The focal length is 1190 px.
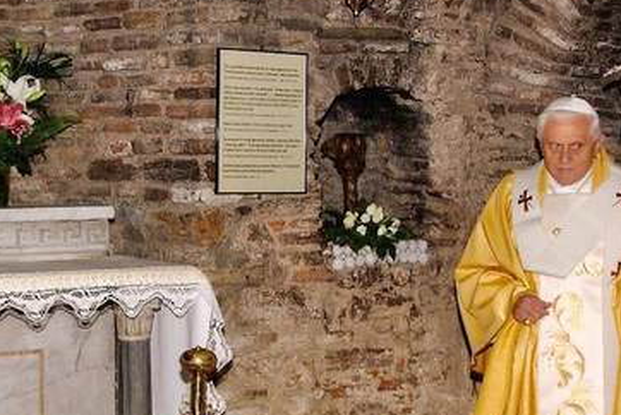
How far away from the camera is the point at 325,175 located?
7.38m

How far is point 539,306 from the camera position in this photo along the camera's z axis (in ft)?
16.9

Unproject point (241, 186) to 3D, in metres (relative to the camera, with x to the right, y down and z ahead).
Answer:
(-0.36, -0.11, 6.18)

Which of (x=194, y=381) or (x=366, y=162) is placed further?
(x=366, y=162)

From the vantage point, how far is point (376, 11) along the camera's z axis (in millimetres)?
6692

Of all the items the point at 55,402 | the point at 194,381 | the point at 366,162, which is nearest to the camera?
the point at 194,381

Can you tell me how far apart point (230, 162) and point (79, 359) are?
49.7 inches

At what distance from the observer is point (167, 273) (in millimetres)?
5488

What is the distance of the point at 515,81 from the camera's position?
7.08 meters

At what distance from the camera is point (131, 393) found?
5.72m

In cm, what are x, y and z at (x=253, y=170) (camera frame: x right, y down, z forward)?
(-30, -19, 622)

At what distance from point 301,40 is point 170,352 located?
179 cm

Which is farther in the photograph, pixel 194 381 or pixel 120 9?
pixel 120 9

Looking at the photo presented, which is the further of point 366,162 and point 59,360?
point 366,162

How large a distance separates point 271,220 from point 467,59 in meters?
1.63

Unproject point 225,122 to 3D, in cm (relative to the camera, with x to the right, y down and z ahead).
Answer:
(-44, -43, 612)

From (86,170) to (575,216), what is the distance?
9.44 feet

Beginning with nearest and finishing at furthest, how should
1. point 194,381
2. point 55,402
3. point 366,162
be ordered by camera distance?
1. point 194,381
2. point 55,402
3. point 366,162

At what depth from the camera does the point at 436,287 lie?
7013 millimetres

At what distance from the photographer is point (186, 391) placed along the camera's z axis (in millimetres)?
5791

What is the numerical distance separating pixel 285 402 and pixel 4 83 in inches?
87.3

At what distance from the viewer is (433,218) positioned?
7083mm

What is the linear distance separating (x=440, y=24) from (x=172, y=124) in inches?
68.2
